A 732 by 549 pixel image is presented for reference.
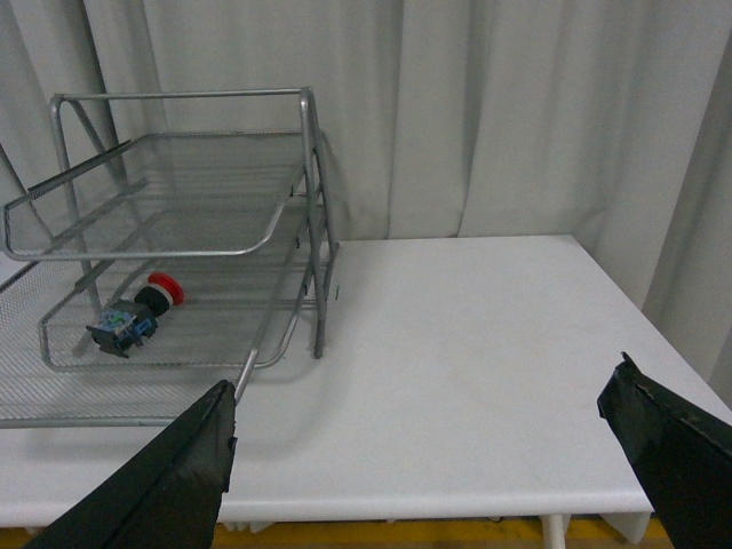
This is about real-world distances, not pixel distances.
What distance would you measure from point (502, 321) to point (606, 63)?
37.9 cm

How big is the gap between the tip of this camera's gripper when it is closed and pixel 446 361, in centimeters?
41.7

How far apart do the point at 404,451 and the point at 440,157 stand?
0.436 m

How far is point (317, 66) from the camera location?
23.96 inches

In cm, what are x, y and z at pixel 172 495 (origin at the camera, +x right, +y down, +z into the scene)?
(-3.2, 3.5, 7.4)

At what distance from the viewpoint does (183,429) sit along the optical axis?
83 millimetres

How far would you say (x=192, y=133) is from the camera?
2.131ft

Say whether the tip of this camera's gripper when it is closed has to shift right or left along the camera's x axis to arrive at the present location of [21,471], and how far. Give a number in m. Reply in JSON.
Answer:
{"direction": "left", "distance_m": 0.316}

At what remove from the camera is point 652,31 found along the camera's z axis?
0.582 metres

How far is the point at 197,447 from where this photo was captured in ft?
0.266

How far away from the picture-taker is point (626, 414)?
9.5cm

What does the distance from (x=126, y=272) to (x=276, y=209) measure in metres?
0.350

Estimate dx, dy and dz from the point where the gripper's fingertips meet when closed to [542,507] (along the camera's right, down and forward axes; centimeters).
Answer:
(13.2, 15.7, 25.7)

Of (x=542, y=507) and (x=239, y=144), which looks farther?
(x=239, y=144)

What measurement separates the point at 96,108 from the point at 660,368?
2.567 feet

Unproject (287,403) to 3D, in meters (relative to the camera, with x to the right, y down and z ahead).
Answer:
(-0.079, 0.124, 0.458)

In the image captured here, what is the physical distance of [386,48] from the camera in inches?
23.50

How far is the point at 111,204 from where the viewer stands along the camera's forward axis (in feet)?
1.772

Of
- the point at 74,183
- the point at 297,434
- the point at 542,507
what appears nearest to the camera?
the point at 542,507

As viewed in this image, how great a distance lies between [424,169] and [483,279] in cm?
18.6

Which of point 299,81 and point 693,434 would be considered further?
point 299,81

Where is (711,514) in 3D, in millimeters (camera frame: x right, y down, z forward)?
(57, 39, 74)

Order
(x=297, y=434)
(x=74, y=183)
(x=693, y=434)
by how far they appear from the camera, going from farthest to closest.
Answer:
(x=74, y=183), (x=297, y=434), (x=693, y=434)

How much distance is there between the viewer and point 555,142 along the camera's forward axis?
2.166 feet

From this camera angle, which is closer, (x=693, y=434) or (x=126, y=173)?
(x=693, y=434)

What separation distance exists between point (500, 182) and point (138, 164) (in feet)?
1.784

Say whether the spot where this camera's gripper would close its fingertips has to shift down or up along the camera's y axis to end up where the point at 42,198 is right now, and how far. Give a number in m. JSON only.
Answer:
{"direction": "up", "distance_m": 0.107}
